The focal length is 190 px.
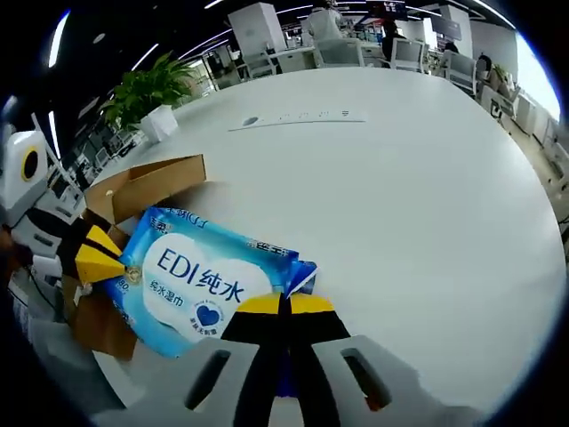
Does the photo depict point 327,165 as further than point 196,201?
No

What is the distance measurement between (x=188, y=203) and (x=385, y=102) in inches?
17.20

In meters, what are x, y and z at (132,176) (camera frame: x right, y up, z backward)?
(-0.391, 0.088, -0.355)

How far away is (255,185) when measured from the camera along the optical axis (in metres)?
0.244

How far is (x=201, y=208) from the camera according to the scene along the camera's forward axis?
0.807 feet

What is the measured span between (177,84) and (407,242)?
2.596 feet

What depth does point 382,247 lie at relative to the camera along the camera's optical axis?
149 millimetres

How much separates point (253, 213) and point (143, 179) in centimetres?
13.4

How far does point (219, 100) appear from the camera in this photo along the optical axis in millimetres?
677

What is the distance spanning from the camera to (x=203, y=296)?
114 mm

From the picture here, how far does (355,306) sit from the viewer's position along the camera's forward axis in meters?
0.126

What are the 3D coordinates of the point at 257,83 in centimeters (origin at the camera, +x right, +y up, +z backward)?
(-12.9, 58.6, -71.1)

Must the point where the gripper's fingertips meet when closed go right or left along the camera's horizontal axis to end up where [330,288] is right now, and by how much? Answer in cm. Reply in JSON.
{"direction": "right", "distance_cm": 2.5}

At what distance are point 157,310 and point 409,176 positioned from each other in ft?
0.931

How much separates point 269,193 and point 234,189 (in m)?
0.057

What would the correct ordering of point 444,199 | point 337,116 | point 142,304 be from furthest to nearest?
point 337,116
point 444,199
point 142,304

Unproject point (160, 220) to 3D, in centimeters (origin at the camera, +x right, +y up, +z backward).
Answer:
(-11.6, -0.8, -14.6)

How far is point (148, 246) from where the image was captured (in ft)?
0.429

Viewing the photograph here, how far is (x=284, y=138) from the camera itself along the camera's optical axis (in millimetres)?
302

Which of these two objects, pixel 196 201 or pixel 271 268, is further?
pixel 196 201

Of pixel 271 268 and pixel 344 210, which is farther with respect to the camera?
pixel 344 210

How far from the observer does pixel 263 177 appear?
25.0cm

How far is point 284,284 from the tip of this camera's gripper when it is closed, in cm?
1.7

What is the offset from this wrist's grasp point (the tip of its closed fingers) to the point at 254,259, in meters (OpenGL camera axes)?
(-0.034, 0.020, -0.007)

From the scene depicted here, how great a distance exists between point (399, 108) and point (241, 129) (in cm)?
34.9

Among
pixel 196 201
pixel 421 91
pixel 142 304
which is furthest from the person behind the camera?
pixel 421 91

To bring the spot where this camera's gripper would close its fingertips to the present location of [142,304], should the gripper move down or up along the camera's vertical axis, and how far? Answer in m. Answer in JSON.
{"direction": "down", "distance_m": 0.018}
